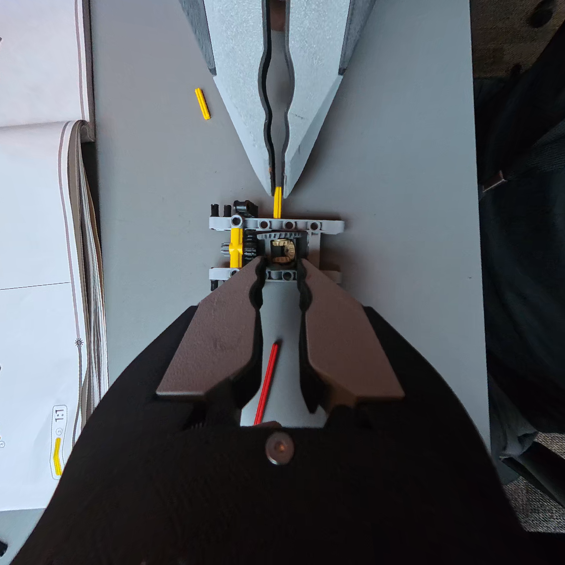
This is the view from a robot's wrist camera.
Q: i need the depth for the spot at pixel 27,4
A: ~19 centimeters
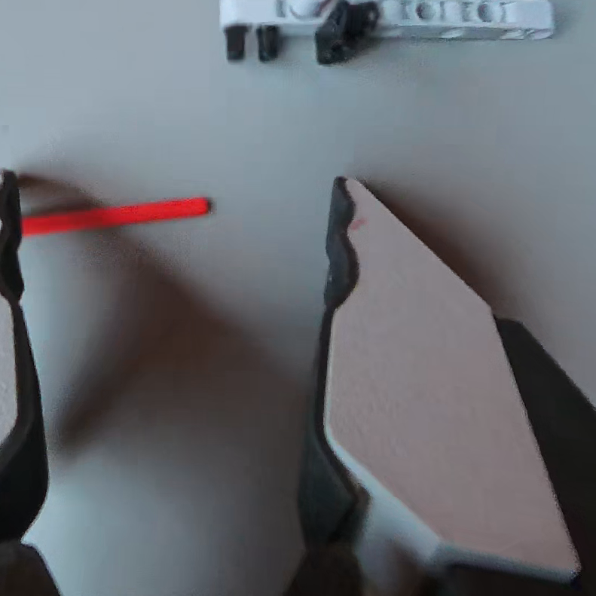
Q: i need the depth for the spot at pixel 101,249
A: ~14 centimeters
